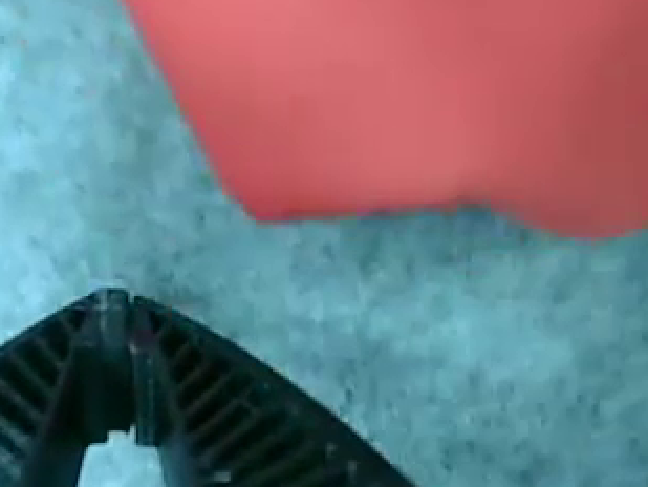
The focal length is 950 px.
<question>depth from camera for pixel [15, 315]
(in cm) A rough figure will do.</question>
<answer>13 centimetres</answer>
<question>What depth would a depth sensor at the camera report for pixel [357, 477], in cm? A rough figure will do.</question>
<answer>10 centimetres</answer>
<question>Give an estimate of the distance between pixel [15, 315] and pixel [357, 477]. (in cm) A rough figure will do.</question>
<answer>6 centimetres</answer>
